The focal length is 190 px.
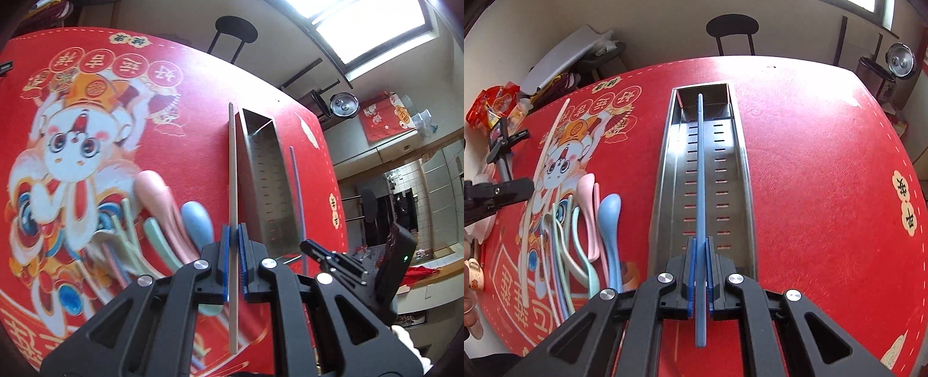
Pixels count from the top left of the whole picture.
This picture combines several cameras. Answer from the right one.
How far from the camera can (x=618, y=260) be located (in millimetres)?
204

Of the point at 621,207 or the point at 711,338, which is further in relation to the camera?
the point at 621,207

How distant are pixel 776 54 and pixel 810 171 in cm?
113.1

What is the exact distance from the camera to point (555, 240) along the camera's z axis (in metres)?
0.210

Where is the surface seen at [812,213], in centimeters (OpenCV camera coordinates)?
(13.7, 2.9, 19.1)

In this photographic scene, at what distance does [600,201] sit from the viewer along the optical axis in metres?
0.250

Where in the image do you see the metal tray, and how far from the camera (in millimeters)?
(748, 185), 176 millimeters

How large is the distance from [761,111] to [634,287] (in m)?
0.314

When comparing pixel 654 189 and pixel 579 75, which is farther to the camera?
pixel 579 75

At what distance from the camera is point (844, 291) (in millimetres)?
139

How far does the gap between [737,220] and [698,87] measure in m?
0.213

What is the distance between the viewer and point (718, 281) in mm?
80

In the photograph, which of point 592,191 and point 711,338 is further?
point 592,191

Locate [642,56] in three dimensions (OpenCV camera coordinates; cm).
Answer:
(-34.7, -85.3, 96.2)

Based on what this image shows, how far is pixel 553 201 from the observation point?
0.891ft

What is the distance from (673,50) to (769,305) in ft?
4.171

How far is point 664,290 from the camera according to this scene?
0.073 m

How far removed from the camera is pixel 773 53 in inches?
35.07
